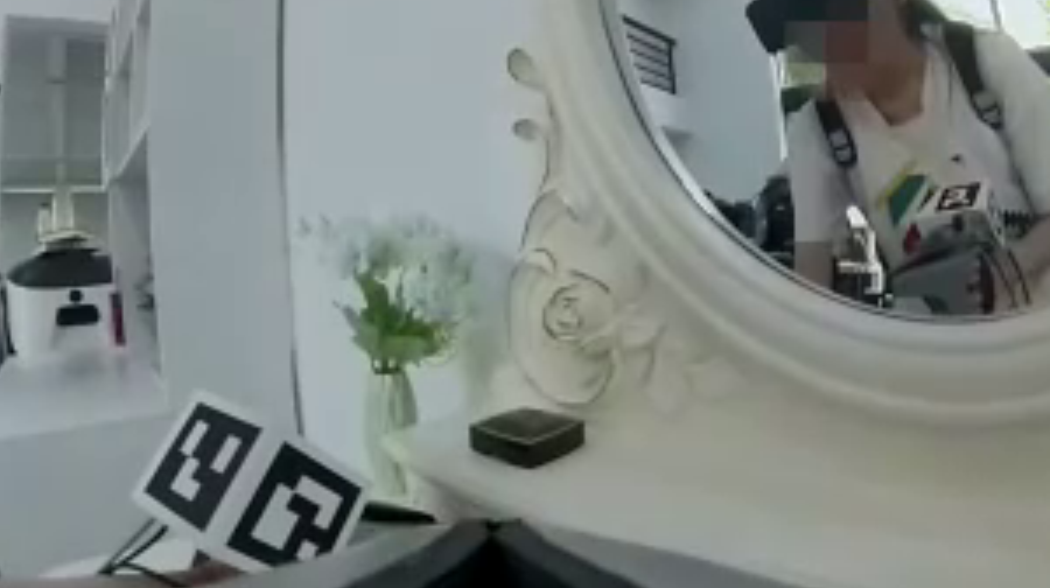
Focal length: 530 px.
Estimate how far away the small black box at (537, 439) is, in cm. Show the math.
Real size ≈ 8.2 cm
Endpoints: (470, 439), (582, 439)
Size in pixels = 582 − 470 = 112 px
Depth = focal length × real size / size in pixels = 530 × 8.2 / 112 = 38.8 cm
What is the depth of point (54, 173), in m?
2.277
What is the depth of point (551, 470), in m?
0.343
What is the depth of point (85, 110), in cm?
237.5
